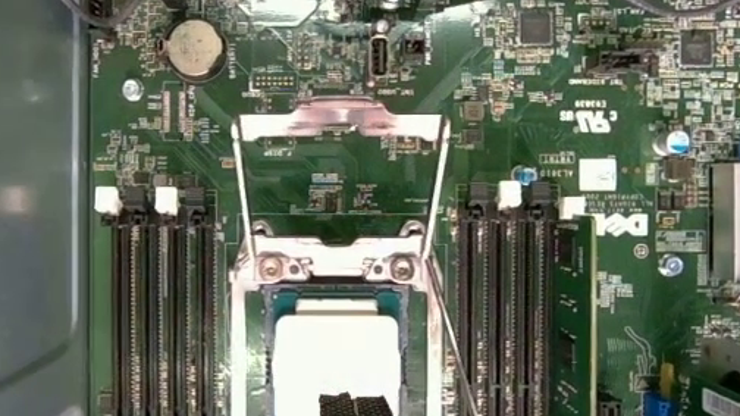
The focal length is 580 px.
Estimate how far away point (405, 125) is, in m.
0.162
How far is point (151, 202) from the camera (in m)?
0.207
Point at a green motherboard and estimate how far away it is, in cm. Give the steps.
Position in the image: (356, 169)
Edges: (92, 241), (724, 256)
Apparent size = √((724 − 92)² + (256 − 241)²) = 632 px
Physical size ≈ 22.6 cm
Depth = focal length × physical size ÷ apparent size = 580 × 22.6 ÷ 632 = 20.7 cm
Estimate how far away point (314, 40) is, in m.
0.211
